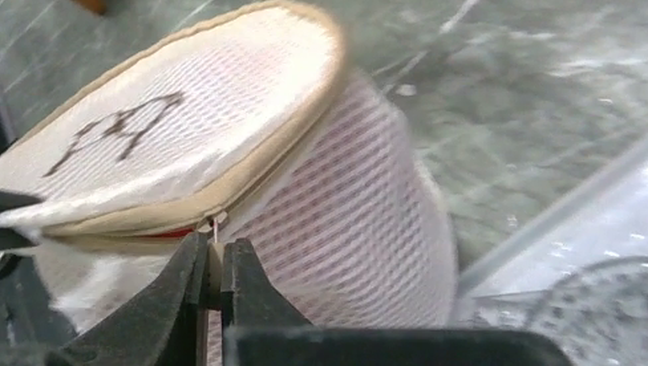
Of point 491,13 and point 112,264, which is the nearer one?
point 112,264

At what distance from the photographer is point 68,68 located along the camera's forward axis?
477 mm

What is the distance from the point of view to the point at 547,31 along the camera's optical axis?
0.275m

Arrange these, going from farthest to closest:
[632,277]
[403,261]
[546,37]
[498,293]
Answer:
[546,37] → [498,293] → [632,277] → [403,261]

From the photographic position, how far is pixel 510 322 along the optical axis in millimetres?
244

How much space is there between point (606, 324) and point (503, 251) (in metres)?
0.045

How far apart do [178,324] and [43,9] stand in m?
0.547

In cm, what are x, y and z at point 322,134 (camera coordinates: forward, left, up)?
(17.6, 0.1, 1.5)

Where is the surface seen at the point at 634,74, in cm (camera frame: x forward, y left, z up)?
(25.1, -12.4, 4.4)

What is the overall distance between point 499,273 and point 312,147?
0.391 feet

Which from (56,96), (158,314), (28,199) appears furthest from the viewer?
(56,96)

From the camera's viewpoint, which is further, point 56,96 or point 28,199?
point 56,96

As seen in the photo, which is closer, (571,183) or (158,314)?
(158,314)

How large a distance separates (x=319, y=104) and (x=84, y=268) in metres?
0.092

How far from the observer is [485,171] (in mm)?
269

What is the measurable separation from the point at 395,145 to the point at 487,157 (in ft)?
0.281

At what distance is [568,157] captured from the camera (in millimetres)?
254

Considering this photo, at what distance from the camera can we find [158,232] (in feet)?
0.512

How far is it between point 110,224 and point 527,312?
0.169m

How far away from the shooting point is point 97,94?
23.4 cm

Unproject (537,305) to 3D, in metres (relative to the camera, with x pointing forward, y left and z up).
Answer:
(0.241, -0.083, -0.048)

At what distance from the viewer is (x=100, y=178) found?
0.171m

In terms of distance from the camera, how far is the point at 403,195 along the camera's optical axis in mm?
202
